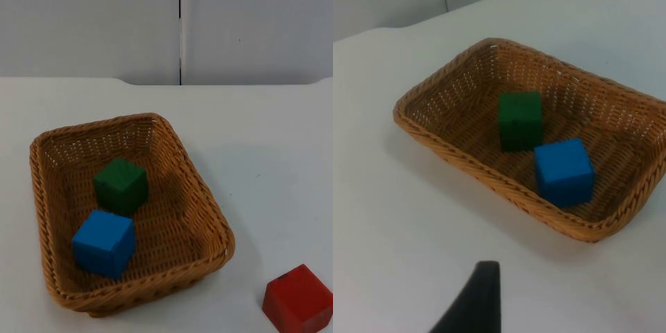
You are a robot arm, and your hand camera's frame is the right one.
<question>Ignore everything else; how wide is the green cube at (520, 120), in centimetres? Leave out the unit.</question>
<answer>4.8</answer>
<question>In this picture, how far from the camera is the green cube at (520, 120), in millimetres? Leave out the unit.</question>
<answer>481</answer>
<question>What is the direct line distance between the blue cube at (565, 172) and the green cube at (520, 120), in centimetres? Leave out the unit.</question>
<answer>8.8</answer>
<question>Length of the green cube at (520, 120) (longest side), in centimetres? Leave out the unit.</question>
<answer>6.9</answer>
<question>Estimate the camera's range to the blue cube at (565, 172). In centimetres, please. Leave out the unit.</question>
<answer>42.9</answer>
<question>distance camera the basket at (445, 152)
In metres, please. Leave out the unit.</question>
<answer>0.455</answer>
